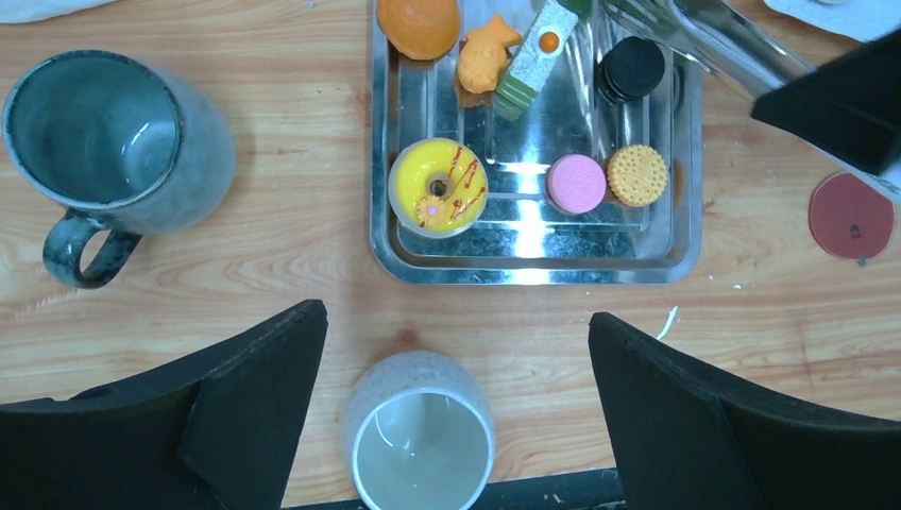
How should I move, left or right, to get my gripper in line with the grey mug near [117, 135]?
left
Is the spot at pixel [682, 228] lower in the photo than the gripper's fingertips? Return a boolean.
false
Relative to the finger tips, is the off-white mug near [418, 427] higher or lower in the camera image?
lower
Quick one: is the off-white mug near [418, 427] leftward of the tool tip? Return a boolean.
true
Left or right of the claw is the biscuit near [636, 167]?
right
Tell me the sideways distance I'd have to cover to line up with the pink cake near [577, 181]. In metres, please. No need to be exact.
0.09 m to the right
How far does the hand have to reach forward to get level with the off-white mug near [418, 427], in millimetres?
38 mm
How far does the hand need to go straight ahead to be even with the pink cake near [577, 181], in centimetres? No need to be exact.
19 cm
